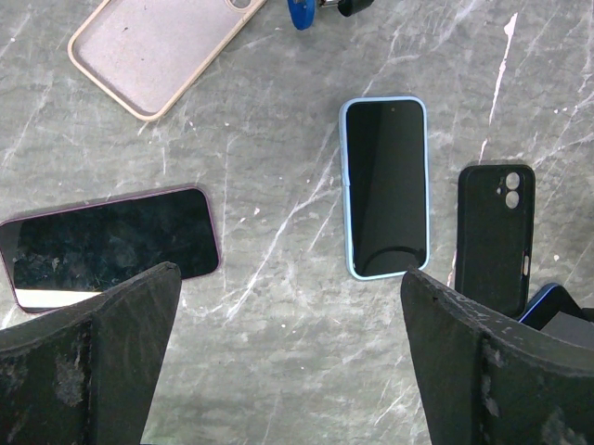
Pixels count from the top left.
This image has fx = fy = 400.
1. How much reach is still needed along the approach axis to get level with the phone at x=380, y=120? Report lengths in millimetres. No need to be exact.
Approximately 193 millimeters.
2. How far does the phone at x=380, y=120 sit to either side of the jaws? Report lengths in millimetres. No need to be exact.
66 millimeters to the right.
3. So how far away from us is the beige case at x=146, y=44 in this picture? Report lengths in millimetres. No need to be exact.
Approximately 287 millimeters.
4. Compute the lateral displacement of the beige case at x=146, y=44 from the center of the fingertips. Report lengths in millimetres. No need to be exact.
111 millimeters to the left.
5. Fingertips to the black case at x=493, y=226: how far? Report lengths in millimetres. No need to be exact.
Approximately 294 millimeters.
